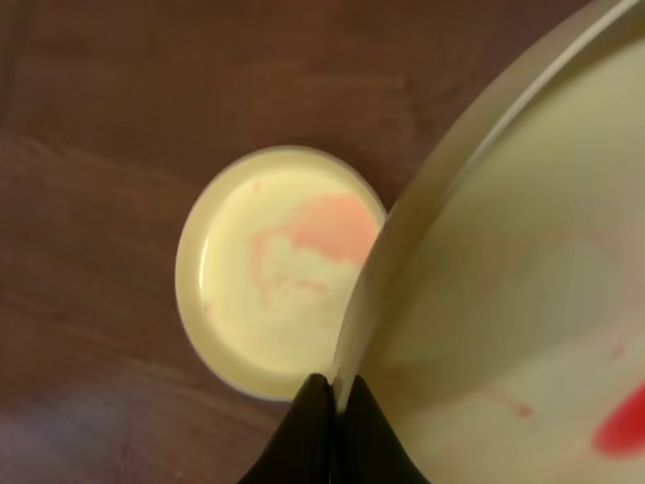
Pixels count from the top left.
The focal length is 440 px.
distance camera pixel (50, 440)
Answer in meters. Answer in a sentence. Pixel (50, 440) appears at a camera distance of 0.425 m.
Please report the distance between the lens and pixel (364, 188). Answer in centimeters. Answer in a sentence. The camera sees pixel (364, 188) at a depth of 31.0 cm.
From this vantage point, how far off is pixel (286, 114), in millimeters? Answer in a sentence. The camera sees pixel (286, 114) at a depth of 370 mm.
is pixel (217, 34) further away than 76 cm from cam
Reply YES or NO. NO
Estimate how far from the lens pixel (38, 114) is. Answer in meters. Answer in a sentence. The depth of pixel (38, 114) is 0.492 m.
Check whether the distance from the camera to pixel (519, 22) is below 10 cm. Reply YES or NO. NO
